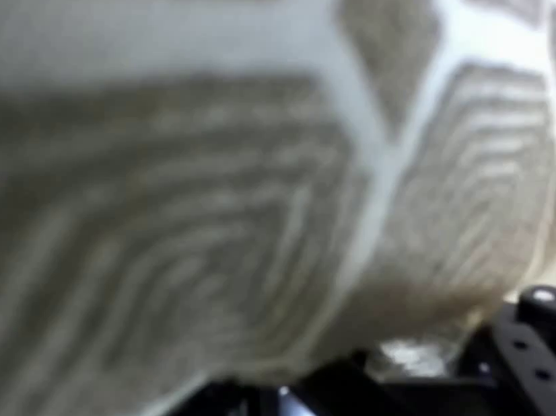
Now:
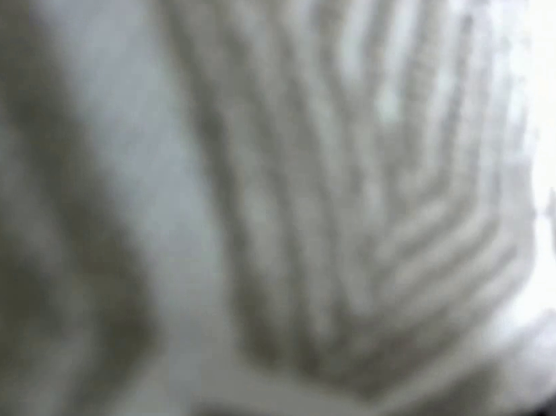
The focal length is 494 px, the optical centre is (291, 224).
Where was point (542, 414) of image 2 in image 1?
on the gripper
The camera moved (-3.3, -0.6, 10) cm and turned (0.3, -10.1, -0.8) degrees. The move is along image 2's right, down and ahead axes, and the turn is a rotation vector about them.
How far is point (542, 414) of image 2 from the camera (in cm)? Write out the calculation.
In image 1: it moves with the camera, so can't triangulate
Depth by eye ≈ 7.8 cm
